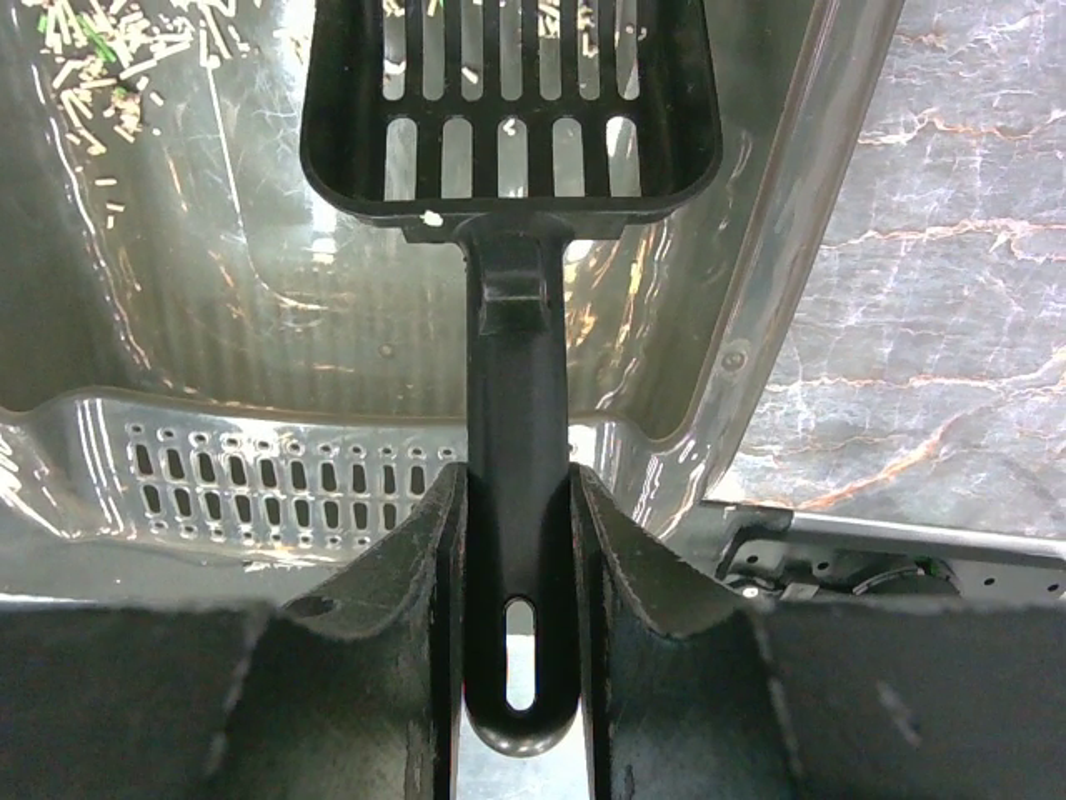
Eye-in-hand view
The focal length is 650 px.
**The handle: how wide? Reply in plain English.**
Around 1.9 cm, I'd say.

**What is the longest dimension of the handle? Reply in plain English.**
It measures roughly 10.4 cm.

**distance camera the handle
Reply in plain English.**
I'd say 12.6 cm.

